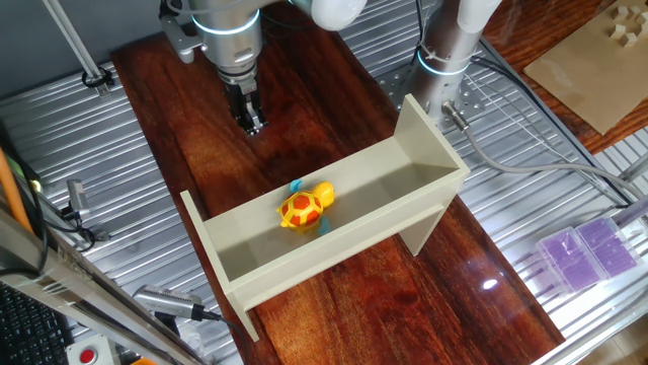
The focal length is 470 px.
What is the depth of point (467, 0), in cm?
87.7
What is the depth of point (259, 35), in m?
0.738
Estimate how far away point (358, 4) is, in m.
0.650
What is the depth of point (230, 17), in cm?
65.9
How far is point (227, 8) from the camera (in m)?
0.644
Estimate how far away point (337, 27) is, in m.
0.661
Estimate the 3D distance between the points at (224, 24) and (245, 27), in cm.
3.6
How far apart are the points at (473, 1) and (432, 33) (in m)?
0.142
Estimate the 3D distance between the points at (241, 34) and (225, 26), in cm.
3.3
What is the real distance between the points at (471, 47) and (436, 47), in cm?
7.4
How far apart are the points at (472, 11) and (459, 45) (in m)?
0.103
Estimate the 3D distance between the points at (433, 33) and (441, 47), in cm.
3.3
